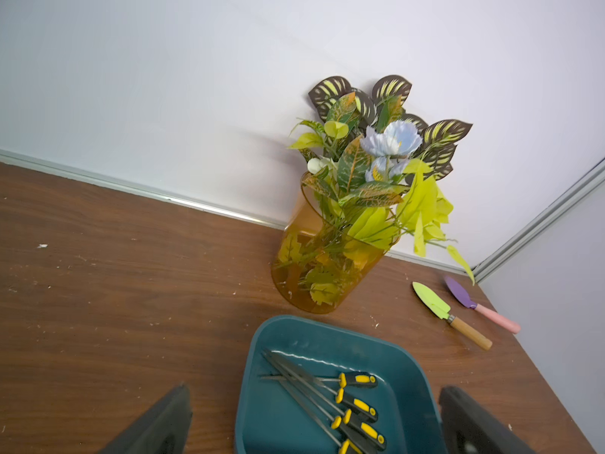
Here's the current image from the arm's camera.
Q1. From the viewpoint of this shot, is the surface at [110, 135] under 60 cm away?
A1. yes

Q2. distance camera the surface at [503, 335]
Answer in centimetres.
A2. 60.9

Q3. What distance separates the surface at [545, 427] from the camera in centimetres?
A3. 44.5

Q4. When you look at this photo, can you tell me which of the two, the surface at [276, 267] or the surface at [375, 238], is positioned farther away from the camera that took it?
A4. surface at [276, 267]

